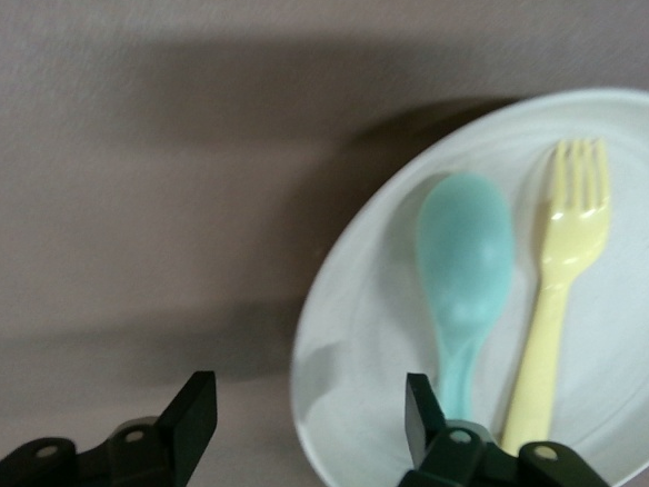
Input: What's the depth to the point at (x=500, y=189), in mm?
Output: 160 millimeters
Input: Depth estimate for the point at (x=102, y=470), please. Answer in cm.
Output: 10.6 centimeters
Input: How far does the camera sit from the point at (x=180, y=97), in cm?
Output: 13.4 centimeters
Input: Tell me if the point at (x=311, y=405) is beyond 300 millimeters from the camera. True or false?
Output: False
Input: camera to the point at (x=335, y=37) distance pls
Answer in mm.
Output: 135 millimeters
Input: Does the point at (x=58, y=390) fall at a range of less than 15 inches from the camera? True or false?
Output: True
